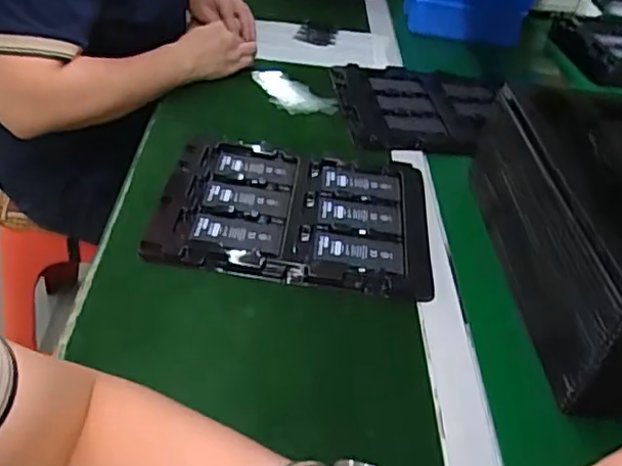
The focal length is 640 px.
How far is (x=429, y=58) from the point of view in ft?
4.27

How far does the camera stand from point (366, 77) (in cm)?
96.0

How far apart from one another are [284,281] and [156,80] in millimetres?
356

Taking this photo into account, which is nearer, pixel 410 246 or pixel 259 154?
pixel 410 246

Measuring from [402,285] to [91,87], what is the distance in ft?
1.32

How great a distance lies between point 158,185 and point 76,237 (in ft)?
1.38

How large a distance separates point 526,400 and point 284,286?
30.6 centimetres

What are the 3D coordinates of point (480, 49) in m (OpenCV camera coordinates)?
(0.338, -0.368, 1.280)

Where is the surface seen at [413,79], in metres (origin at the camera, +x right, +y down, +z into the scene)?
(0.155, -0.234, 0.968)

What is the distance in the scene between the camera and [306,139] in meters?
0.81

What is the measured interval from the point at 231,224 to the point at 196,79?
0.28 metres

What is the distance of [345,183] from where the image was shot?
73.0cm

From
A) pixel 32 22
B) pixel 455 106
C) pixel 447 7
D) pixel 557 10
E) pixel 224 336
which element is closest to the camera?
pixel 224 336

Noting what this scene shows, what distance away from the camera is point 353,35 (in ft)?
3.58

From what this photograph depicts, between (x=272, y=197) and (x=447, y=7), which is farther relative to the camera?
(x=447, y=7)

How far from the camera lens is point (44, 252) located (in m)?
1.05

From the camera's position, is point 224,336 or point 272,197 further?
point 272,197

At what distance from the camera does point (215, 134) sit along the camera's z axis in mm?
775

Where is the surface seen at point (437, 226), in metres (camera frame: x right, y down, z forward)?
(0.136, -0.008, 0.695)

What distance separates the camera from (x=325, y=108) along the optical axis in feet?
2.93

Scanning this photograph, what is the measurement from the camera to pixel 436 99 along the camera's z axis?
3.100 feet

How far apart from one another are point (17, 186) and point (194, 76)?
364 mm

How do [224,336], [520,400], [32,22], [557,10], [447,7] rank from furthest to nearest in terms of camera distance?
[557,10], [447,7], [520,400], [32,22], [224,336]
